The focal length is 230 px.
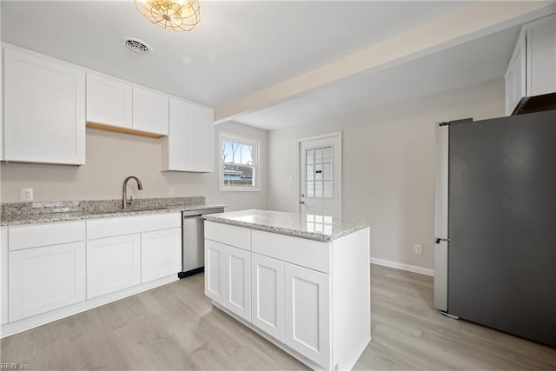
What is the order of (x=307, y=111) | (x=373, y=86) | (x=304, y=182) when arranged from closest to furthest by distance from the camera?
(x=373, y=86)
(x=307, y=111)
(x=304, y=182)

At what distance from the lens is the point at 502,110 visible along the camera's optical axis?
2592 millimetres

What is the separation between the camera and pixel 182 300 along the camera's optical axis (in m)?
2.38

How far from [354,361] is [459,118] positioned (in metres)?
2.92

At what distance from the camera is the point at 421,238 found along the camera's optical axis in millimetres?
3090

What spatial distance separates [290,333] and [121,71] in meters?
2.98

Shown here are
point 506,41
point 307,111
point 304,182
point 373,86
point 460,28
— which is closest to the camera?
point 460,28

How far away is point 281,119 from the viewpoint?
4.19m

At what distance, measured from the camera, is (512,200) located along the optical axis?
1.75 meters

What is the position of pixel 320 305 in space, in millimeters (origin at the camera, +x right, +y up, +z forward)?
(248, -706, 1358)

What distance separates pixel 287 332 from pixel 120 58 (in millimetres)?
2804

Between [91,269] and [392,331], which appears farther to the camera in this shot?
[91,269]

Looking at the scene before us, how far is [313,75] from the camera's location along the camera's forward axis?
2.46m

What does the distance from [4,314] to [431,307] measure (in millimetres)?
3610

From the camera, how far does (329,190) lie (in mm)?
4039

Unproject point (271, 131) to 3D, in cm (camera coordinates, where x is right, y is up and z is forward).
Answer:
(-14, 116, 496)

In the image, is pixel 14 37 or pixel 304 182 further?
pixel 304 182

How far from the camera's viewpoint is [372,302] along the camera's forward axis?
2346 millimetres

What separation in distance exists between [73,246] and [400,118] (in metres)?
4.06

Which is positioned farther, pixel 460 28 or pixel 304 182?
pixel 304 182

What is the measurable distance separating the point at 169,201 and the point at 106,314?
1.56 meters

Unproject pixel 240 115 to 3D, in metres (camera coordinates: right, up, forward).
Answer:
(-0.56, 1.02, 3.39)

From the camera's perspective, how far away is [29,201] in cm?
226
